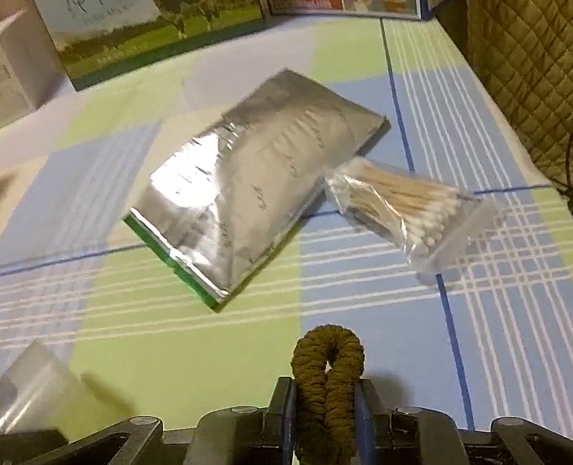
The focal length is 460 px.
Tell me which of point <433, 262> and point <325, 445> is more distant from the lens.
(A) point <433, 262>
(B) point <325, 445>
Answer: A
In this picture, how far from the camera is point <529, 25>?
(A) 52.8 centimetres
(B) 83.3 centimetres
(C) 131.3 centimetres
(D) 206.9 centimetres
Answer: A
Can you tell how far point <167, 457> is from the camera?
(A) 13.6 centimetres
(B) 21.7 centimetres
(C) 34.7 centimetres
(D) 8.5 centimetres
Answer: D
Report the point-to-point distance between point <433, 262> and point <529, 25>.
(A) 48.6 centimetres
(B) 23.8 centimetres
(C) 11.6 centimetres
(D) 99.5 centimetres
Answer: A
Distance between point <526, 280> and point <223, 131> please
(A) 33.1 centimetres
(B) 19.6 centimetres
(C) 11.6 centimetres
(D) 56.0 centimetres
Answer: B
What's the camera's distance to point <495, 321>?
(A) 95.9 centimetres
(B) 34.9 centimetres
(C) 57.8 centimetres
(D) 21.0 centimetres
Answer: D
